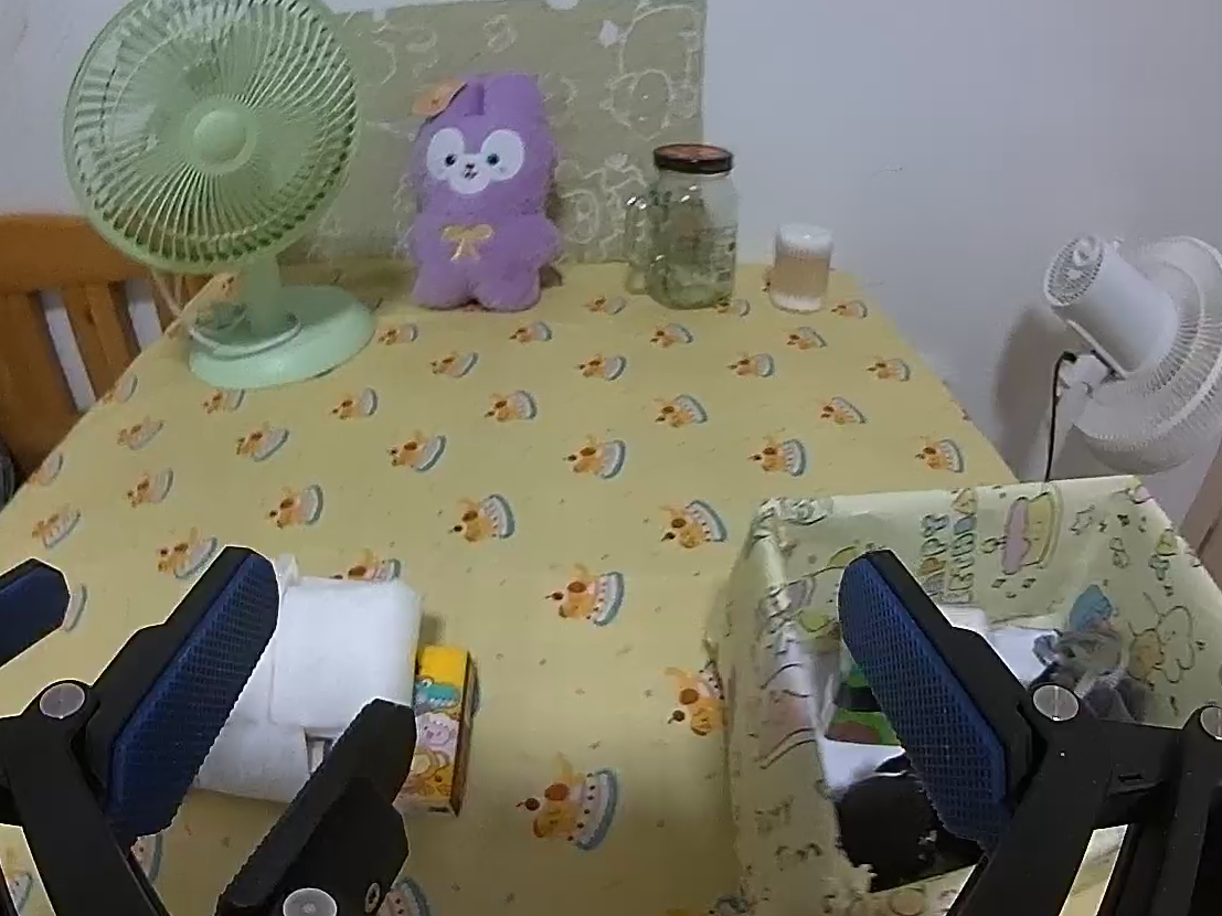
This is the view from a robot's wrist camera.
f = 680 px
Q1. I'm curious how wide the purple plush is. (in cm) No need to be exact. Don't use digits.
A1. twelve centimetres

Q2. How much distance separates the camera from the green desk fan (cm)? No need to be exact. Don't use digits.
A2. thirty-seven centimetres

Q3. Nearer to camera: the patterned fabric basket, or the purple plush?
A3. the patterned fabric basket

